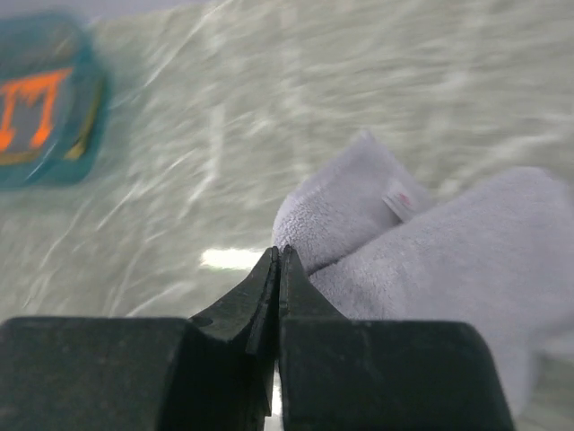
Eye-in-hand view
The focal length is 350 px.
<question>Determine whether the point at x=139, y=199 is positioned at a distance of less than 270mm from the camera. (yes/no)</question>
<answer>no</answer>
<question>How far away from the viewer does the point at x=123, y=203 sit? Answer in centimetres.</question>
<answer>~45.6cm</answer>
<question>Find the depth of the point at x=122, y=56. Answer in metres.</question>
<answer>~0.523m</answer>
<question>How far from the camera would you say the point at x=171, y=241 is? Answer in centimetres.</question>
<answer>~41.9cm</answer>
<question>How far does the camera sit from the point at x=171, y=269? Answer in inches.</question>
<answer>~16.1in</answer>
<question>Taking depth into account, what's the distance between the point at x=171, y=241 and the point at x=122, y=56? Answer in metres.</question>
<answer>~0.309m</answer>
